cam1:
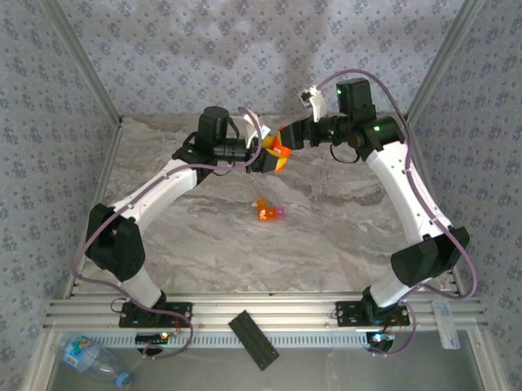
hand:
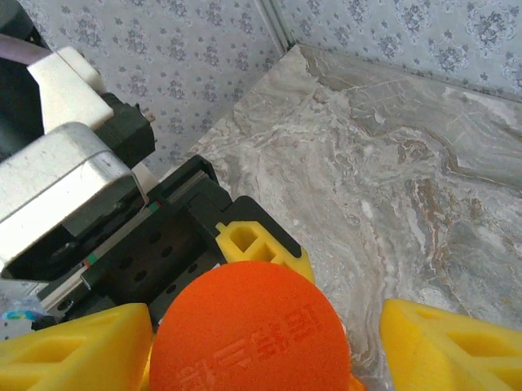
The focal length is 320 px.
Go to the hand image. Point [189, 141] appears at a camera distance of 82.5 cm.
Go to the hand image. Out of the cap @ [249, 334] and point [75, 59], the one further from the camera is point [75, 59].
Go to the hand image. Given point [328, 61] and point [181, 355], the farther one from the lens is point [328, 61].
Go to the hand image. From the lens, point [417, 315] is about 7.8 cm away.
